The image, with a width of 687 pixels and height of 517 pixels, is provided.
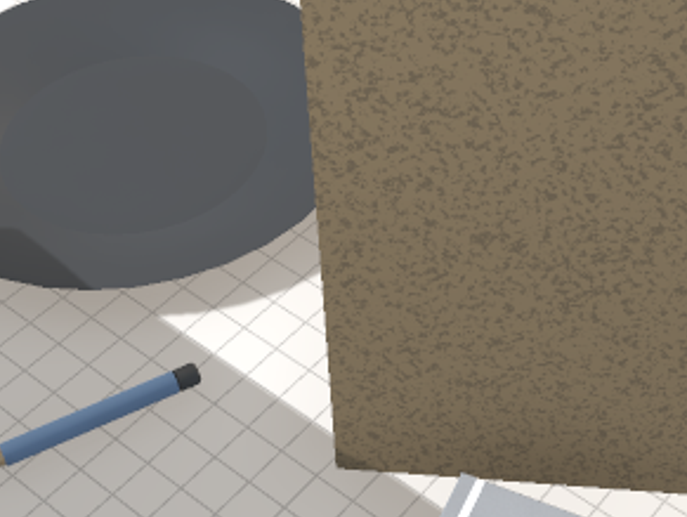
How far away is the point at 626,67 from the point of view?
367 millimetres

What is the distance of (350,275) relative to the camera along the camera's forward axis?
44.0cm

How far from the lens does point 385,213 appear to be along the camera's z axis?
418 millimetres

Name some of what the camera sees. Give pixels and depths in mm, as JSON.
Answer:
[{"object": "plate", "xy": [109, 135], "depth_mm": 645}, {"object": "pen", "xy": [88, 419], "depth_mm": 529}]

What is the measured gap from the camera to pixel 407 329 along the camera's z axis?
0.456m

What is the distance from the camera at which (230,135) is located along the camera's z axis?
2.106ft

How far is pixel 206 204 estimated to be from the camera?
61.2 centimetres

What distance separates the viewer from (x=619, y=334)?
0.445 metres

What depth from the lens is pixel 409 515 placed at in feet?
1.651
